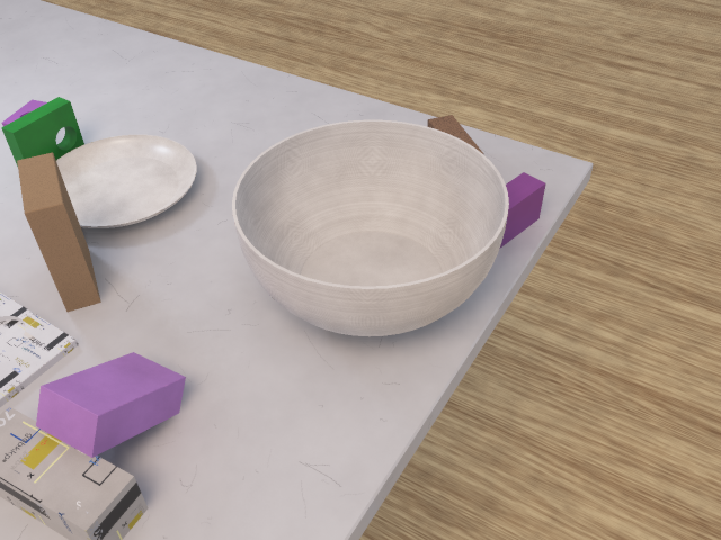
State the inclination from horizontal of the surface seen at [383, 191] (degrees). around 55 deg
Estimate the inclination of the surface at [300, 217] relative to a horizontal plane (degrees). around 50 deg
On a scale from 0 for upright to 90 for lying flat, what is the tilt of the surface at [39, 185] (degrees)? around 90 deg
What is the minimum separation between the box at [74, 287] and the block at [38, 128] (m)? around 0.16 meters
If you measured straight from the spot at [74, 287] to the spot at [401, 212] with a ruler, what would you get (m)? around 0.35 meters
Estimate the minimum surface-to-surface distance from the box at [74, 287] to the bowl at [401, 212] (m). around 0.15 meters
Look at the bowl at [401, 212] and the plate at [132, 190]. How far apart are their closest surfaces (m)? around 0.14 meters
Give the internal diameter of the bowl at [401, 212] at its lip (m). around 0.25 meters
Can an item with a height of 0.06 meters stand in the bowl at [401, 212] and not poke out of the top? yes
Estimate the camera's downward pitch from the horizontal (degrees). around 43 deg
